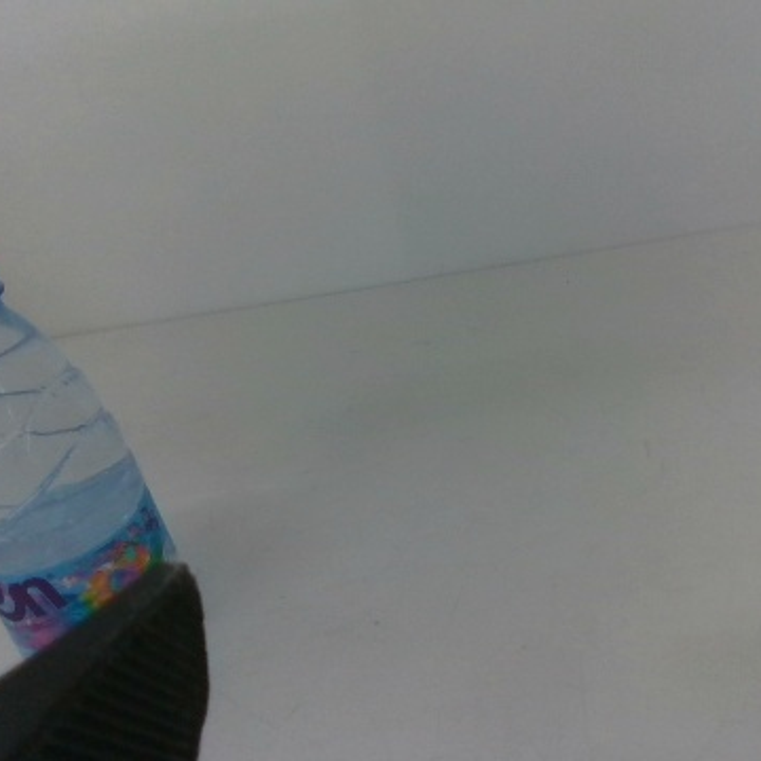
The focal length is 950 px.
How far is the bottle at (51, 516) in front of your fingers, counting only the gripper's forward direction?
About 0.189 m.
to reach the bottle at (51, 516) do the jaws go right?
no
